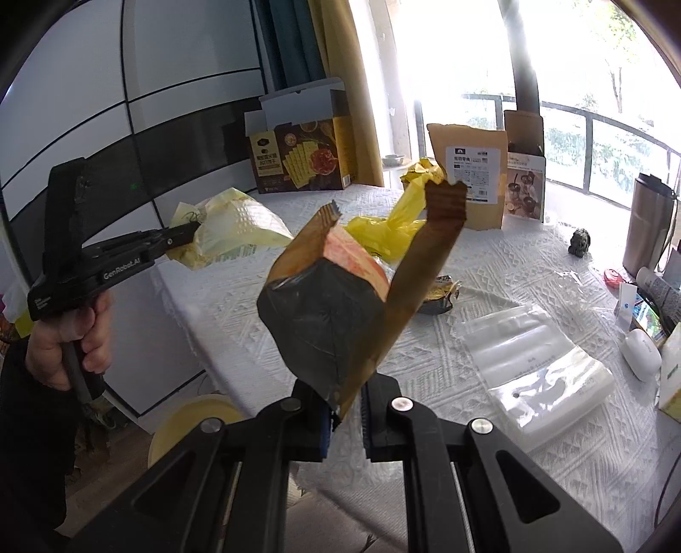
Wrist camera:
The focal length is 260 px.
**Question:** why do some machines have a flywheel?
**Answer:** A flywheel stores rotational energy and helps keep the machine's speed steady.

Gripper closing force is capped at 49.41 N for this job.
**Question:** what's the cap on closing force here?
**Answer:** The closing force is capped at 49.41 N.

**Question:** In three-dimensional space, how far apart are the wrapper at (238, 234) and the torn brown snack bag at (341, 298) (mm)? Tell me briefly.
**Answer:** Estimated: 157 mm.

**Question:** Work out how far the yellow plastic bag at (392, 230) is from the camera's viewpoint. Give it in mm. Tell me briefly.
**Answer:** Estimated at 327 mm.

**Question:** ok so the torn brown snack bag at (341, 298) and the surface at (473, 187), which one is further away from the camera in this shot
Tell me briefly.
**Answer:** The surface at (473, 187), it's more distant.

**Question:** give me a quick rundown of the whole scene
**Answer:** A black gripper is holding a torn brown packet over a table with a white textured cloth. The table has plastic bags, boxes, a computer mouse and a tall tumbler on it, with a bright window behind. On the left, a hand holds another black gripper that has a pale yellow, crumpled bag in its jaws.

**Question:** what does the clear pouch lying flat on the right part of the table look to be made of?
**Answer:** Clear plastic

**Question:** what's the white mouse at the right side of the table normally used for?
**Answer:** Moving a computer's cursor

